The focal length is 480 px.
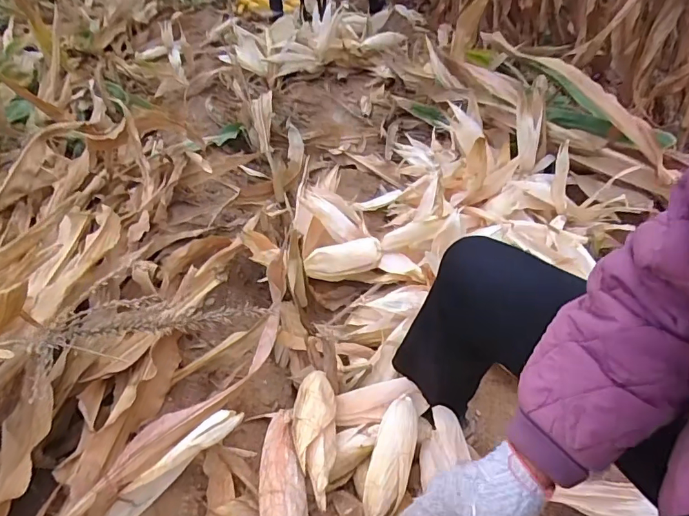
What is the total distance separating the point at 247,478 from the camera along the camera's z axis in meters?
0.740

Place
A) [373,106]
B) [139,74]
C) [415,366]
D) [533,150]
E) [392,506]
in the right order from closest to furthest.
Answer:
1. [392,506]
2. [415,366]
3. [533,150]
4. [373,106]
5. [139,74]

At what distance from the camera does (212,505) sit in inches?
27.40

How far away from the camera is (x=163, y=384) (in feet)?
2.794

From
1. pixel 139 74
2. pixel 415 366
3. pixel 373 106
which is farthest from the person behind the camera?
pixel 139 74

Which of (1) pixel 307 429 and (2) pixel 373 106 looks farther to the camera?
(2) pixel 373 106

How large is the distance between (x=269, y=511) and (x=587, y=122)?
1185 millimetres

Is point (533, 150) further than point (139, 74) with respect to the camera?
No

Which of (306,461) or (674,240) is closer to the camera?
(674,240)

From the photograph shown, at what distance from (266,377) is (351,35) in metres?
2.056

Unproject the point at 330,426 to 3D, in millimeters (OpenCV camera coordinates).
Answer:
(-22, 273, 770)

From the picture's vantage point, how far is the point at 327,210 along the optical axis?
116.3cm

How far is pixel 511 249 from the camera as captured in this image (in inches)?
22.02

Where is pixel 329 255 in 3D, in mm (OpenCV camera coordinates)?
(-33, -7, 1085)

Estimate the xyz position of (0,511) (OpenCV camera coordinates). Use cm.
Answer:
(-43.4, 31.9, 59.9)

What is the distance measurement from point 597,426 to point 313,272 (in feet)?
2.544

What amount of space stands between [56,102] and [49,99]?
0.310 ft

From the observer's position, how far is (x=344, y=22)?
2.478 meters

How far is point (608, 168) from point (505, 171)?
0.324 metres

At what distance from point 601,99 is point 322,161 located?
0.862 metres

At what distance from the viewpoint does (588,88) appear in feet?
3.656

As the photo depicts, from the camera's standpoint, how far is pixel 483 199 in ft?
4.058

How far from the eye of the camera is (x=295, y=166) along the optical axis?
1453mm
